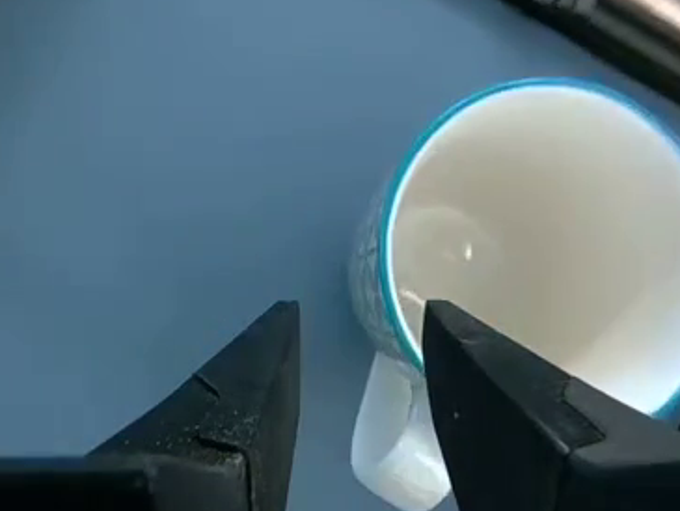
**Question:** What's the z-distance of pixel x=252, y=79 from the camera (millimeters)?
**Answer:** Pixel x=252, y=79 sits about 239mm away.

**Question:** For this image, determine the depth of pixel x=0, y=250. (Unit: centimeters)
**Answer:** I'd estimate 22cm.

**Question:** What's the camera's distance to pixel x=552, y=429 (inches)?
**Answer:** It's 3in away.

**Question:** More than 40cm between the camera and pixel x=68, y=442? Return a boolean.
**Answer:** False

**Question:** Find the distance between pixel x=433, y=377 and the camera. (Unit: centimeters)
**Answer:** 10cm, roughly.

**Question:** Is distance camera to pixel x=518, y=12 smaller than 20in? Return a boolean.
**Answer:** True

